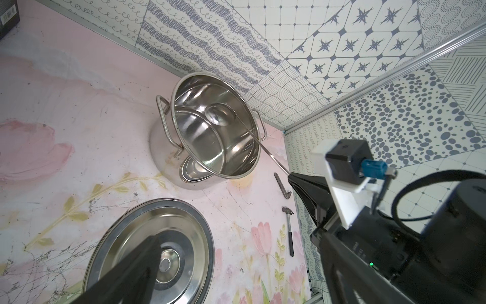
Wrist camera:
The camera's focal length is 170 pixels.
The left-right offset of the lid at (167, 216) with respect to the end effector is 17.4 cm left.
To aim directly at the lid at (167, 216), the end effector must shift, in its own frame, down.
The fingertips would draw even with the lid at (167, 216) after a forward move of 23.6 cm.
